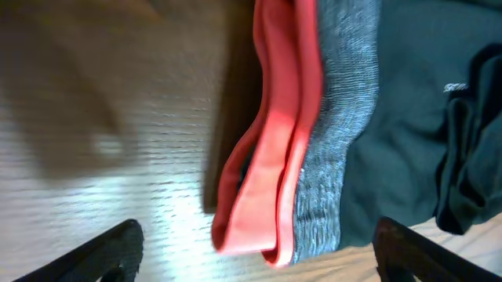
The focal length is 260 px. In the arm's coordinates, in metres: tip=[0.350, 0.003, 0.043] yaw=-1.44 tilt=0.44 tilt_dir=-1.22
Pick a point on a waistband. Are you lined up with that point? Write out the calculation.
Waistband: pixel (274, 157)
Where the gripper would land: (215, 177)
Offset right in the image ≈ 0.023 m
Offset up in the image ≈ 0.016 m
Image right, in the arm's axes = (cos(yaw), sin(yaw)) = (cos(-1.44), sin(-1.44)) = (0.130, -0.991)
Image up, in the arm's axes = (-sin(yaw), cos(yaw)) = (0.991, 0.130)
Move = offset right × image right + offset up × image up = 0.023 × (0.130, -0.991) + 0.016 × (0.991, 0.130) = (0.019, -0.021) m
Goal = tip + move = (0.350, 0.003) + (0.019, -0.021) = (0.369, -0.018) m
Length of the move = √(0.019² + (-0.021)²) = 0.028 m
Lined up (within 0.02 m)? 0.028 ≥ 0.02, so no
